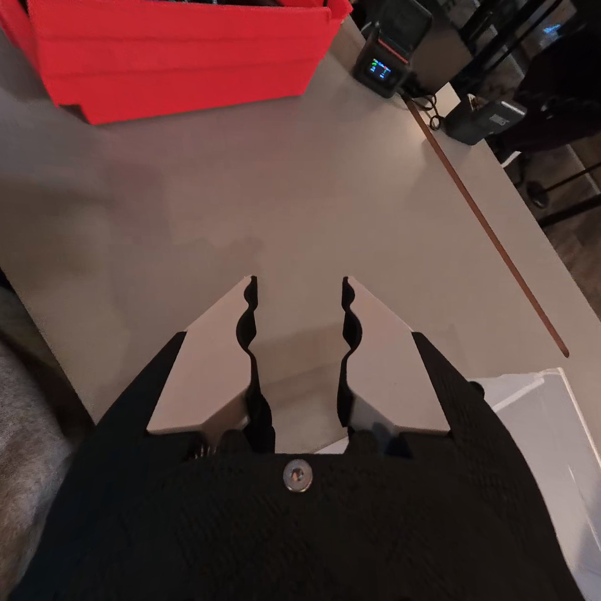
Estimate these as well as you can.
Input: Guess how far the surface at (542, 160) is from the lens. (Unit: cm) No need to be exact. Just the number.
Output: 231
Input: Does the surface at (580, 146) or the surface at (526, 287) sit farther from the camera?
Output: surface at (580, 146)
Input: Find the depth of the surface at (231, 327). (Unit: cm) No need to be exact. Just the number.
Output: 10
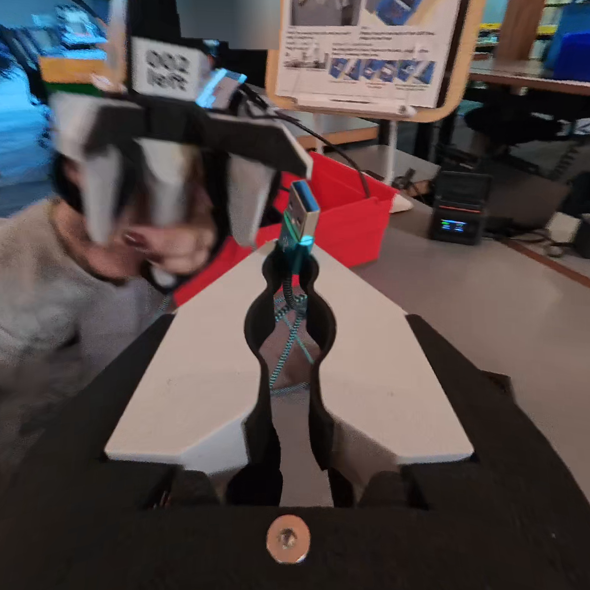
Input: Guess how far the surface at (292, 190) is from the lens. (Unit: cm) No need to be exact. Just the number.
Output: 11
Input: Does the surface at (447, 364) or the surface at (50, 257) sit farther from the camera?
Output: surface at (50, 257)
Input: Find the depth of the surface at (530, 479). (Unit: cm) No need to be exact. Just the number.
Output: 6
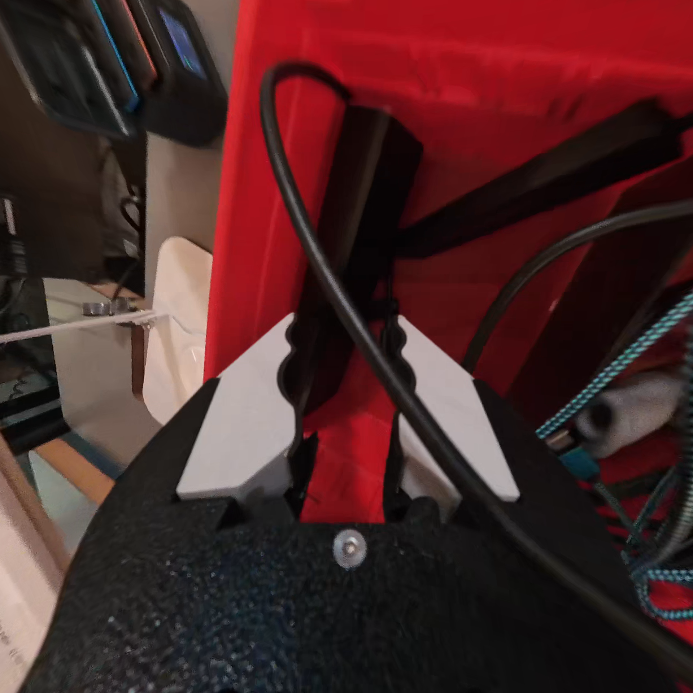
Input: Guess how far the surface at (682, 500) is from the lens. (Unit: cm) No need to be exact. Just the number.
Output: 10
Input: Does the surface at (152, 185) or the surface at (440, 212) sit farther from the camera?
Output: surface at (152, 185)
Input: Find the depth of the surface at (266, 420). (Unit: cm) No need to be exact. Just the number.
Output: 8
